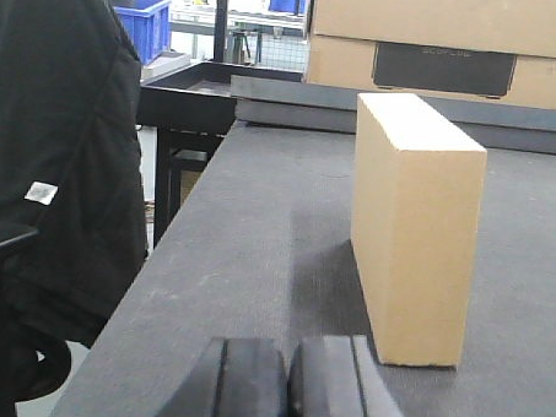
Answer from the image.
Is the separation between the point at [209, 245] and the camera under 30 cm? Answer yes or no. No
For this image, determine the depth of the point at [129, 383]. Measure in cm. 36.7 cm
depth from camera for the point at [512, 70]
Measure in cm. 107.7 cm
